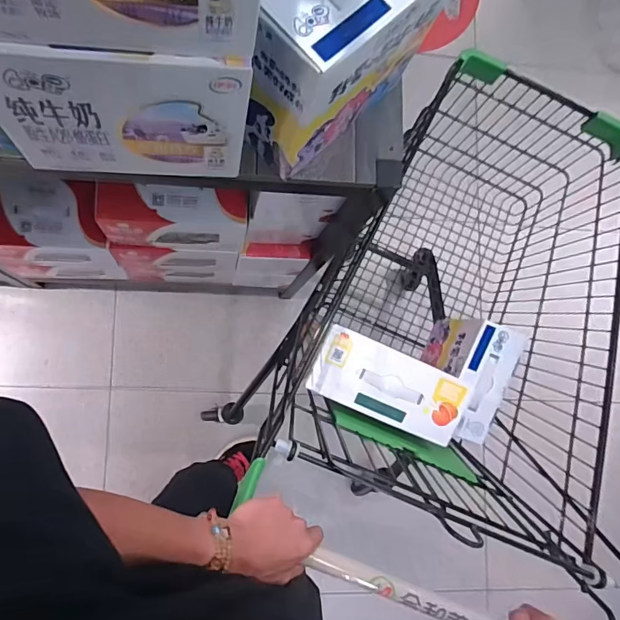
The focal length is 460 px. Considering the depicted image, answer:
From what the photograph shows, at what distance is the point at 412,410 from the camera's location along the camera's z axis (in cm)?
76.9

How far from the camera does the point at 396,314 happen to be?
107.3 centimetres

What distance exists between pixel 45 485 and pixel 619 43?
2288 mm

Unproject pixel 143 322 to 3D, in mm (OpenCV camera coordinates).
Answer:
(-501, 41, 1310)

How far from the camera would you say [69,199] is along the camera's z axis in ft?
3.063

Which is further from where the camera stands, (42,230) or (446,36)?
(446,36)

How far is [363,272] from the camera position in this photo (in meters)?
1.056

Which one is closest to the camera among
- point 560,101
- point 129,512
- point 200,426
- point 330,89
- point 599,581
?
point 129,512

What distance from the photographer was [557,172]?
0.983 metres

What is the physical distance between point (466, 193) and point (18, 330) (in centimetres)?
125.2

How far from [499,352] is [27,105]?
2.678 feet

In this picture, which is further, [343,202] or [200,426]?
[200,426]

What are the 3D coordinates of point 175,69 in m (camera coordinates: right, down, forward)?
(-0.125, -0.216, 0.417)

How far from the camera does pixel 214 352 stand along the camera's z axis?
4.416ft

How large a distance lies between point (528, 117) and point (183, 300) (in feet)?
3.076

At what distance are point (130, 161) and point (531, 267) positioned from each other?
80.4 cm

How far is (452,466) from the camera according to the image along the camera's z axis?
0.778 metres

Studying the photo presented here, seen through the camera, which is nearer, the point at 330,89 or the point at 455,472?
the point at 330,89

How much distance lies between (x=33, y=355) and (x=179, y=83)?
1.127m

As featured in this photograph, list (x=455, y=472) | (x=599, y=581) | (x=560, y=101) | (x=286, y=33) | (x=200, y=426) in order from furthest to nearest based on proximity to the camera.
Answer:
(x=200, y=426), (x=560, y=101), (x=455, y=472), (x=599, y=581), (x=286, y=33)

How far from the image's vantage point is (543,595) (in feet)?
4.284

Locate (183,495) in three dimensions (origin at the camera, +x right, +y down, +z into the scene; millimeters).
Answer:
(-190, 277, 644)

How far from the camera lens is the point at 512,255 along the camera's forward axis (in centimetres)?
108.3
